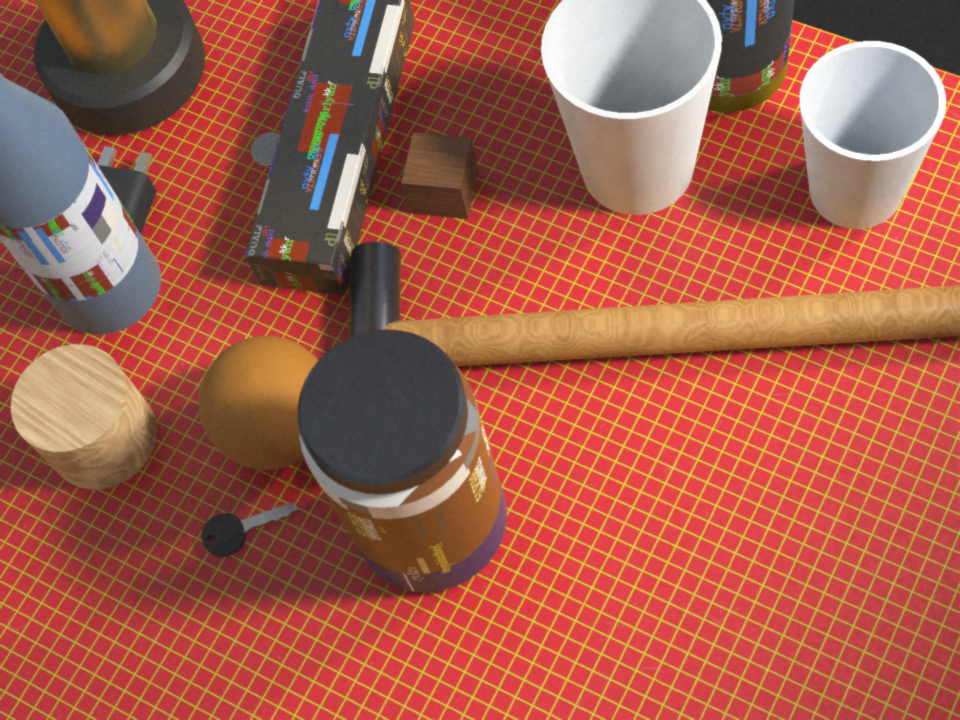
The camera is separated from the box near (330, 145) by eight hundred forty-four millimetres.
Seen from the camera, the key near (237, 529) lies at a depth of seven hundred ninety-one millimetres.
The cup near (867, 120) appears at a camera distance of eight hundred eighteen millimetres.
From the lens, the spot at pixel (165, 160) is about eight hundred ninety-six millimetres away.
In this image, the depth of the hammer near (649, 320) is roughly seven hundred eighty-eight millimetres.
